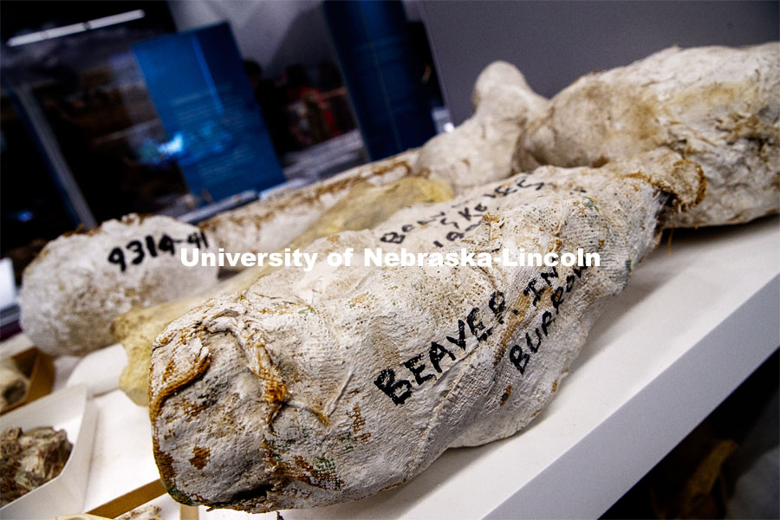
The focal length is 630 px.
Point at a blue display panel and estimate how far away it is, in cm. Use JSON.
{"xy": [209, 112], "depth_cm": 201.7}
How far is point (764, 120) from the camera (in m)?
1.618
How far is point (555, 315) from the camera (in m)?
1.315
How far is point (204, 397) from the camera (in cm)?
104.5
